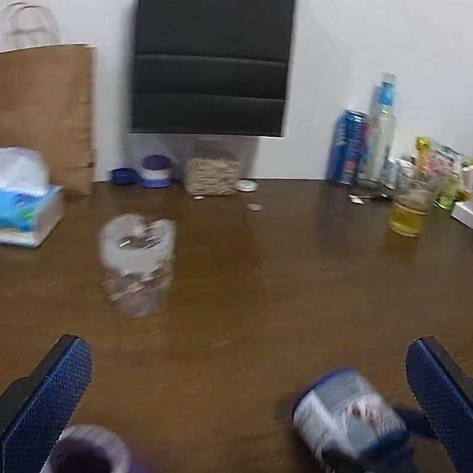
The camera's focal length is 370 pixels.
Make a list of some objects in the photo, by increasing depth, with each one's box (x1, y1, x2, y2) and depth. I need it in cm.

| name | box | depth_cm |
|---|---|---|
| clear plastic cup | [100, 214, 175, 317] | 32.2 |
| glass of yellow liquid | [389, 160, 445, 237] | 59.9 |
| white bottle | [357, 73, 397, 187] | 75.9 |
| blue can | [327, 110, 367, 185] | 76.2 |

